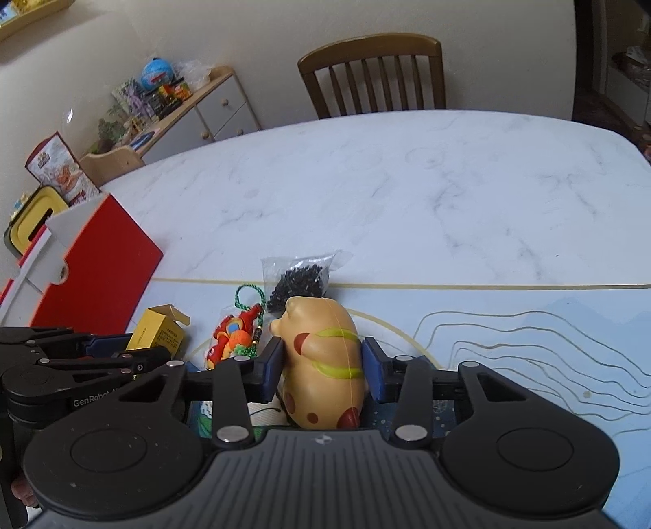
Operator: In terms of distance to the camera, which is greater: the tan squishy animal toy seen at x=324, y=358 or point x=178, y=391?
Robot: tan squishy animal toy seen at x=324, y=358
Operator: Is the separation between point x=505, y=110 and the camera under 70 inches? (Y/N)
Robot: Y
Operator: Work out how far the tan squishy animal toy seen at x=324, y=358 is from point x=575, y=293. (in inches)
Robot: 7.7
Operator: Which object has the greater depth, point x=114, y=283 or point x=313, y=110?
Robot: point x=313, y=110
Operator: Which object lies further away from the lens, point x=409, y=252 or point x=555, y=388?
Robot: point x=409, y=252
Operator: Find the depth of point x=575, y=293. (in inches)
Robot: 6.7
Operator: What's the length of the vector from point x=114, y=283 to point x=313, y=110 (inches)?
Robot: 40.0
